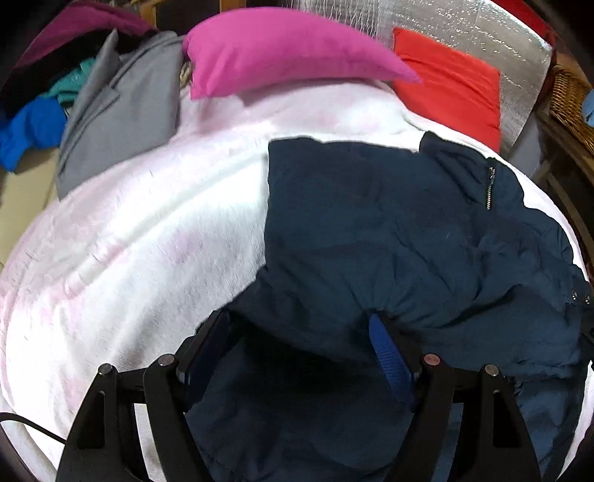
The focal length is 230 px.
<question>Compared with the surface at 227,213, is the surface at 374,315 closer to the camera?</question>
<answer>Yes</answer>
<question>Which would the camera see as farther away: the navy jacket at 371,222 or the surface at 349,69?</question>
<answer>surface at 349,69</answer>
